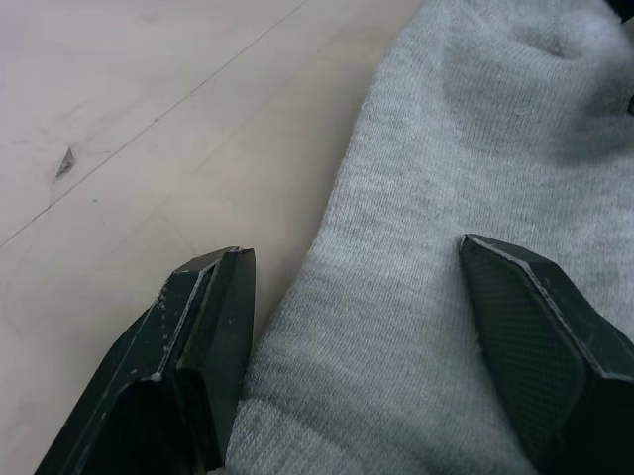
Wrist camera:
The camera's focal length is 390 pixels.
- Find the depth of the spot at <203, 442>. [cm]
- 6.1 centimetres.
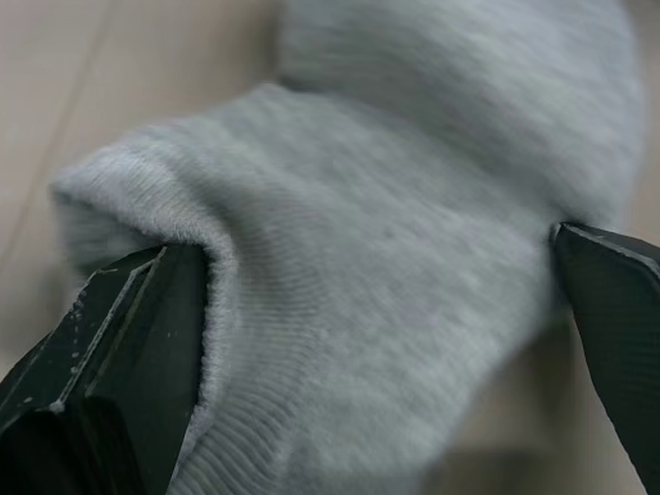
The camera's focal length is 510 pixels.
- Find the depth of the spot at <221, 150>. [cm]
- 9.4 centimetres.
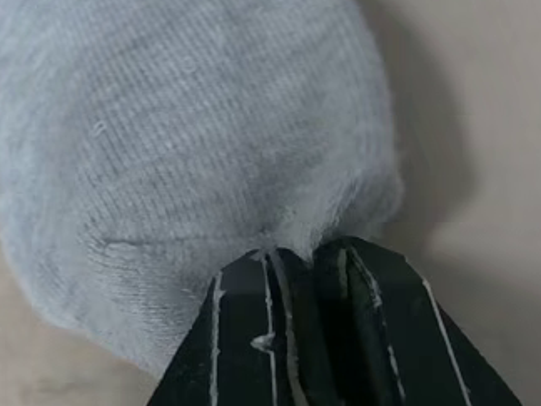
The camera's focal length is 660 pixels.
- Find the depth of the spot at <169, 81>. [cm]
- 10.6 centimetres.
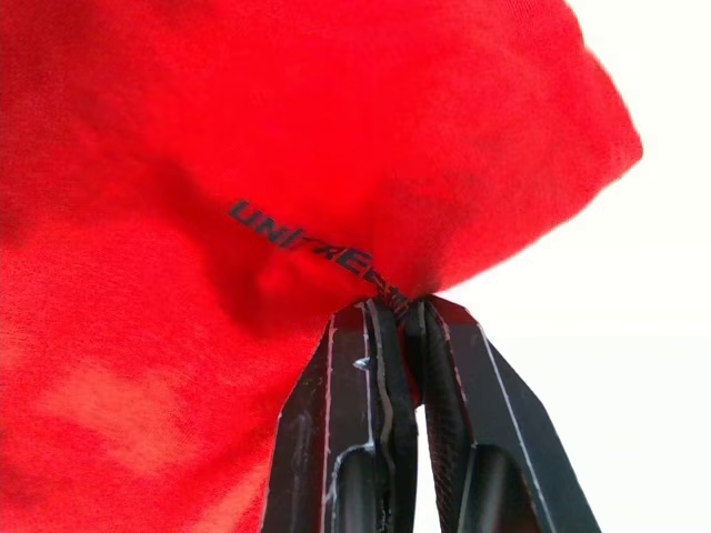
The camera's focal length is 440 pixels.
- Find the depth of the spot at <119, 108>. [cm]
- 9.8 centimetres.
